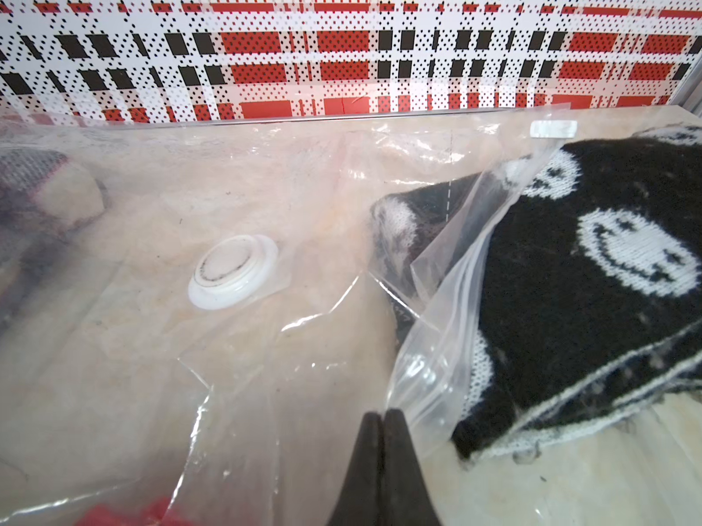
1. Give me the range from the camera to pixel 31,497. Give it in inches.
roughly 6.3 inches
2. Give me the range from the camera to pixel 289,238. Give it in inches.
roughly 10.3 inches
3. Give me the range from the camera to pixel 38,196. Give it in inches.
roughly 9.5 inches
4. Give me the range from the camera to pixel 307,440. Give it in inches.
roughly 6.5 inches
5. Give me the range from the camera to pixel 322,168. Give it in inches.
roughly 12.9 inches
